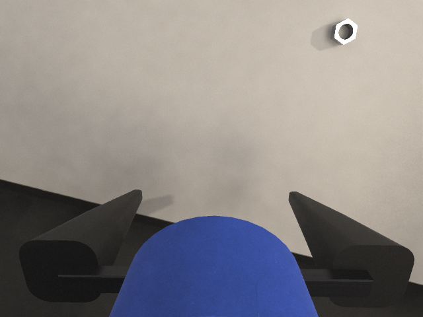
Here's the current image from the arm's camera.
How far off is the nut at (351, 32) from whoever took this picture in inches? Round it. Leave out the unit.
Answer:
7
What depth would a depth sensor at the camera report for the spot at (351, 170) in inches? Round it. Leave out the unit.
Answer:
8
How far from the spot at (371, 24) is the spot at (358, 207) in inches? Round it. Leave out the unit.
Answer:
5
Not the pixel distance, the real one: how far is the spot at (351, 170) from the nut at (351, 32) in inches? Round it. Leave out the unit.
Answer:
4
